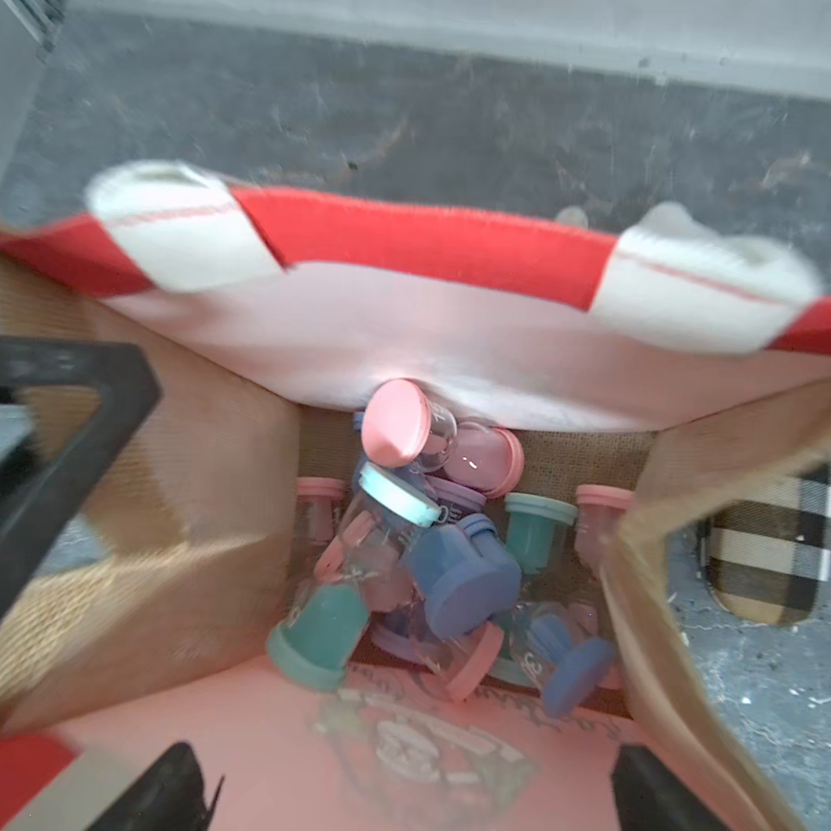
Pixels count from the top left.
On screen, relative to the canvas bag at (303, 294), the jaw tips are lower.
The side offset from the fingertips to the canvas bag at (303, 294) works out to 0.04 m left.
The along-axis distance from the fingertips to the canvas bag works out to 0.10 m.
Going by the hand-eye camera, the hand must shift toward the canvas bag up.
